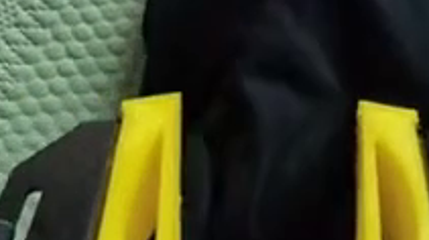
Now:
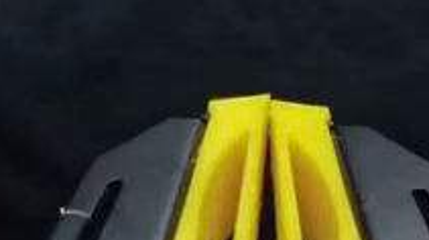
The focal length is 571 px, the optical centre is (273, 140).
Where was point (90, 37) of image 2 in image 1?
out of view
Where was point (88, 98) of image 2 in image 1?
out of view
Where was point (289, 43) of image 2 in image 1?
out of view
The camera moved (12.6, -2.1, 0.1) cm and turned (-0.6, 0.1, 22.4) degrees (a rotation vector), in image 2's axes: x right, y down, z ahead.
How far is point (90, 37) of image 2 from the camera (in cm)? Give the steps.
In image 1: out of view, so can't triangulate
Depth ≈ 18.0 cm
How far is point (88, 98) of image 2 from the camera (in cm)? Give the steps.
In image 1: out of view, so can't triangulate
Depth ≈ 17.4 cm
